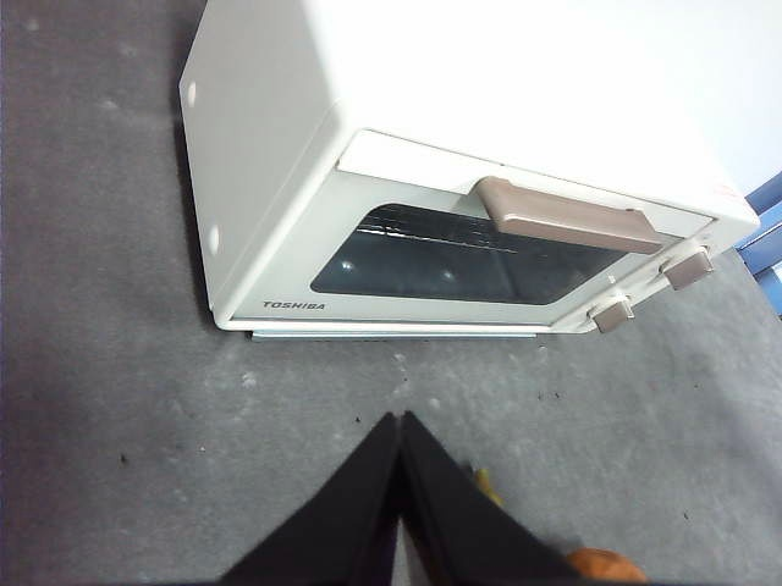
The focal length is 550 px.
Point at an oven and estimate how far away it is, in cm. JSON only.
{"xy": [463, 158], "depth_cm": 24.8}
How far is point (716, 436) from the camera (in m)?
0.620
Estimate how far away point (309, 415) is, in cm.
36.6
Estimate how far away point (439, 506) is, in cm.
8.0
